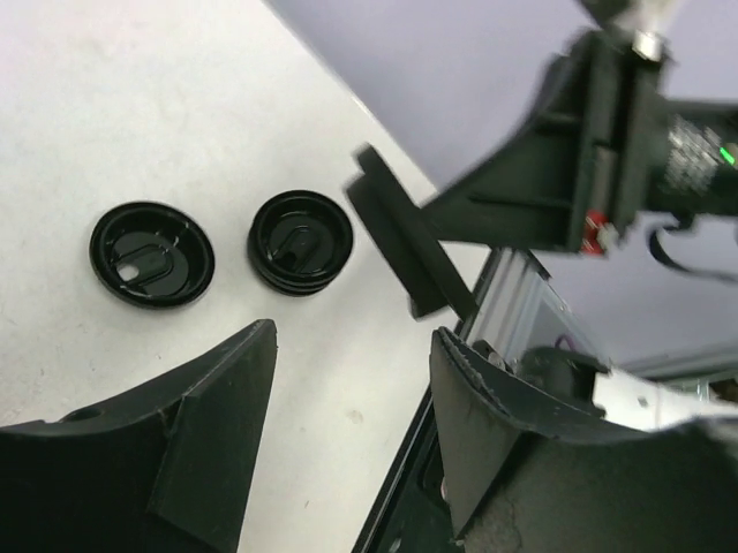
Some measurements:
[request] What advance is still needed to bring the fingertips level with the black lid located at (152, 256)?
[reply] Around 6.1 inches to go.
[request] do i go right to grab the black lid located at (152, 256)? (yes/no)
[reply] no
